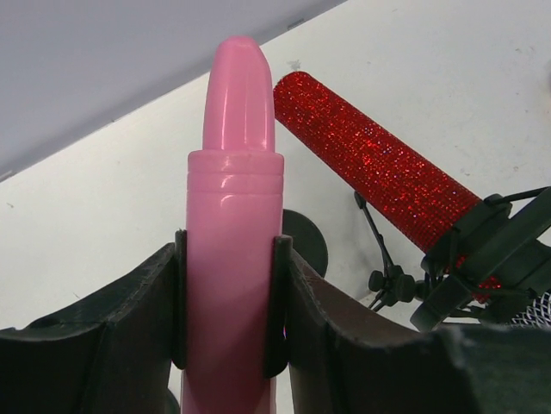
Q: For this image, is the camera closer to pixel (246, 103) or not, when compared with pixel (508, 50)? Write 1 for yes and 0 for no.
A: 1
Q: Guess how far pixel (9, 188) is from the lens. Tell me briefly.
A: Roughly 47.4cm.
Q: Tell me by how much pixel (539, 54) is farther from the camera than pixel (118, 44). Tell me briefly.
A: 10.0cm farther.
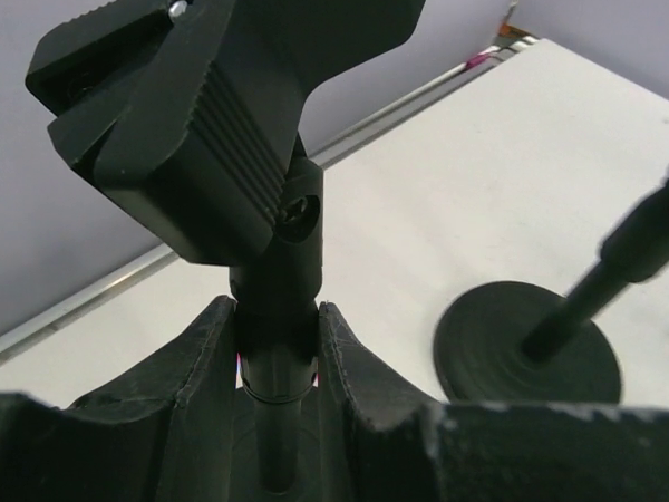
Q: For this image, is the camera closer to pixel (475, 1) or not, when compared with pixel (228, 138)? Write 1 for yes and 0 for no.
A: 0
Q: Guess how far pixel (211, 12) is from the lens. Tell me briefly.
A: Roughly 7.0cm.
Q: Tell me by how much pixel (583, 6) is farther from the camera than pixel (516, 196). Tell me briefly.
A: 12.3cm farther.
